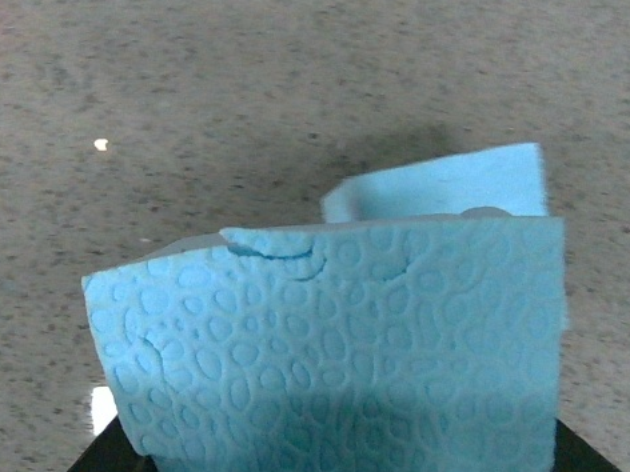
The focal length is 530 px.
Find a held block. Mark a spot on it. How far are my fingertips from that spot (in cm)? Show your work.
Where the fingertips would meet: pixel (324, 358), depth ≈ 10.2 cm
Held block: pixel (338, 372), depth ≈ 6.7 cm
Ahead = object depth - fingertip depth = 6.7 - 10.2 = -3.5 cm
Right of the fingertips ≈ -0.2 cm
Down from the fingertips ≈ -0.4 cm
Straight-line distance = √(ahead² + right² + down²) = √((-3.5)² + (-0.2)² + (-0.4)²) = 3.5 cm
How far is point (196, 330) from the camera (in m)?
0.068
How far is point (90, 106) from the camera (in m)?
0.213
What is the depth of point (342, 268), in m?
0.066
